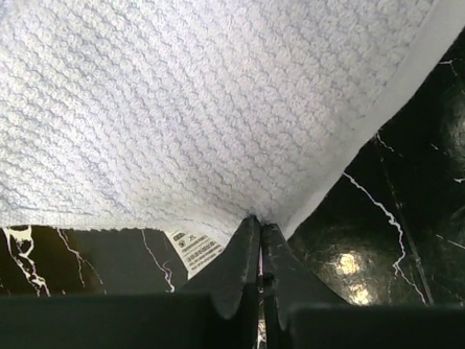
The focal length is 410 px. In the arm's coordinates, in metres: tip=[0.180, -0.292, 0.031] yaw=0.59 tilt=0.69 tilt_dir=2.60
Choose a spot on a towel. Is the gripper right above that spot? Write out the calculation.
Towel: pixel (190, 79)
Going straight down, the gripper lands at: (280, 217)
Gap right in the image ≈ -0.017 m
Gap up in the image ≈ 0.055 m
Image right, in the arm's axes = (cos(yaw), sin(yaw)) = (cos(0.59), sin(0.59)) = (0.831, 0.556)
Image up, in the arm's axes = (-sin(yaw), cos(yaw)) = (-0.556, 0.831)
Move = gap right · image right + gap up · image up = -0.017 · (0.831, 0.556) + 0.055 · (-0.556, 0.831) = (-0.045, 0.036) m
New position = tip + move = (0.180, -0.292) + (-0.045, 0.036) = (0.135, -0.256) m
Length of the move = √((-0.045)² + 0.036²) = 0.058 m
Lined up (within 0.02 m)? 0.058 ≥ 0.02, so no
